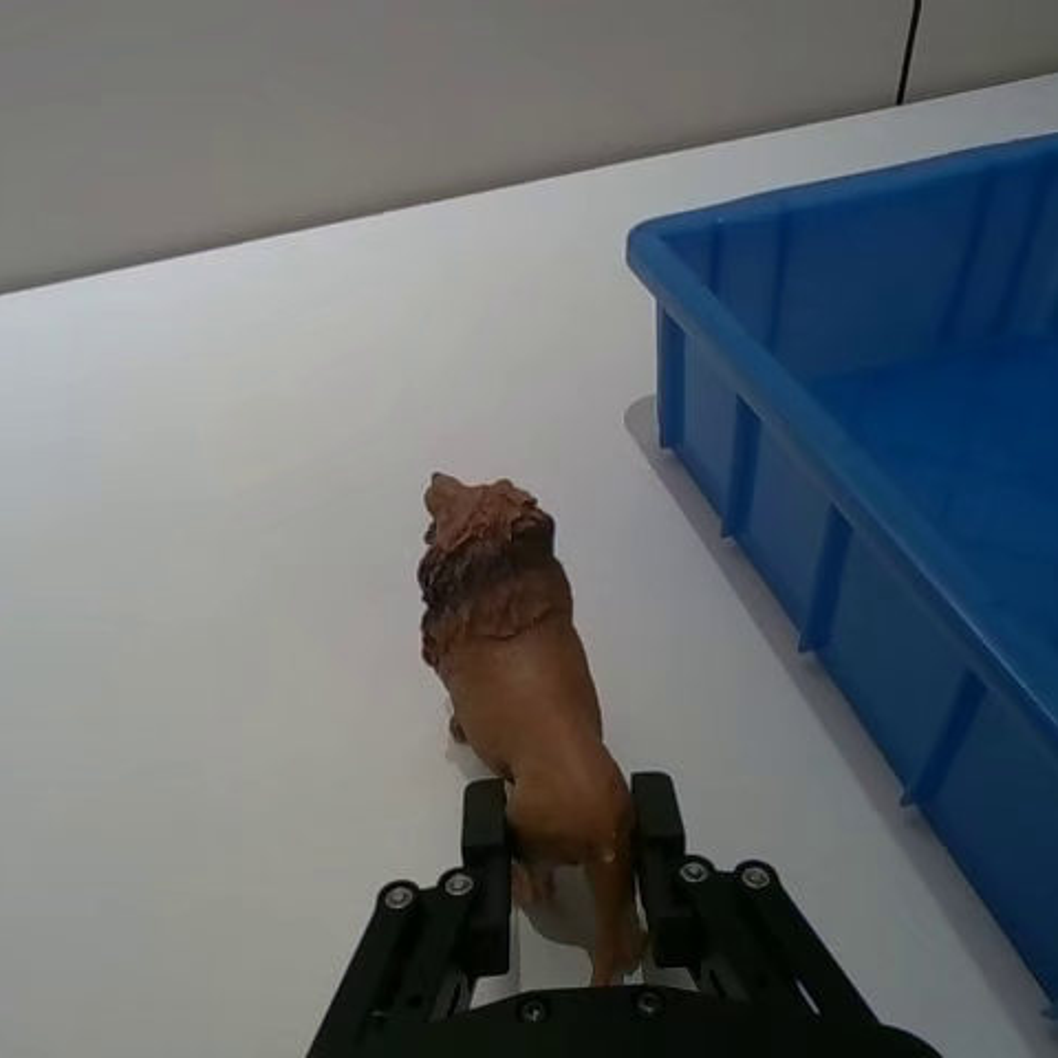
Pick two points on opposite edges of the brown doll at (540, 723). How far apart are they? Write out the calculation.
Actual size ≈ 2.5 cm
Edge pixels: (471, 743), (598, 707)
Apparent size = √((598 − 471)² + (743 − 707)²) = 132 px
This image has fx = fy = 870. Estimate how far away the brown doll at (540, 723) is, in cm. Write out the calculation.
Distance = focal length × actual size / apparent size = 870 × 2.5 / 132 = 16.5 cm
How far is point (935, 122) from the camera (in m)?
0.492
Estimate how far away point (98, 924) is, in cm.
17.5
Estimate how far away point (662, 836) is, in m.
0.151
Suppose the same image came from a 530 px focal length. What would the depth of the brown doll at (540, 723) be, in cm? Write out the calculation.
Distance = focal length × actual size / apparent size = 530 × 2.5 / 132 = 10.0 cm
